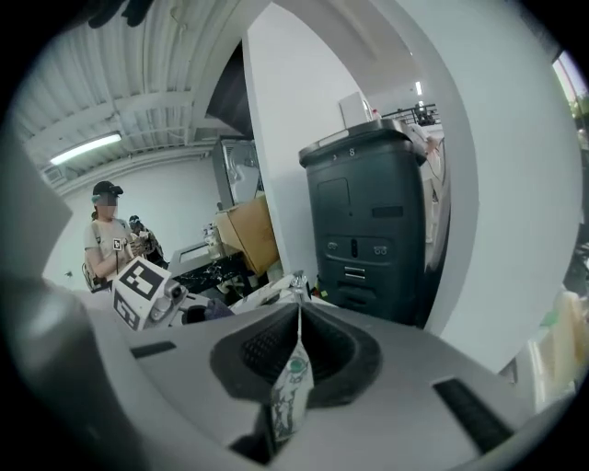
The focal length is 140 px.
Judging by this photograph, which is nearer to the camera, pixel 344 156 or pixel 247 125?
pixel 344 156

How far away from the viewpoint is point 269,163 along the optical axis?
0.732 metres

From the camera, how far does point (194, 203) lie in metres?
2.548

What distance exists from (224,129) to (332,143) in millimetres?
2648

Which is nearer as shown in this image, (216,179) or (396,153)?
(396,153)

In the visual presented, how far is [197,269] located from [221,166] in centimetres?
126.4

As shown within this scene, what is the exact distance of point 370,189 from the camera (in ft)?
1.567

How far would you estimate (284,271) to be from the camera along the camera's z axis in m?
0.950

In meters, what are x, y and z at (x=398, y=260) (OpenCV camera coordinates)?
(0.396, 0.101, 0.483)

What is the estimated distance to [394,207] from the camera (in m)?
0.444

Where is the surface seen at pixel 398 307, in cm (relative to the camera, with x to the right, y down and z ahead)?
(46.4, 33.6, 52.1)

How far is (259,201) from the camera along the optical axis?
845 millimetres

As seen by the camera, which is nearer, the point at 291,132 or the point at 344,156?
the point at 344,156

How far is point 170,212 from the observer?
223.0 cm

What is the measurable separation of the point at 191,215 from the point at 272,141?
2.799 meters

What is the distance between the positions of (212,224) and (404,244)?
1.431 meters

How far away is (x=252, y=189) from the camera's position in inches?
60.46
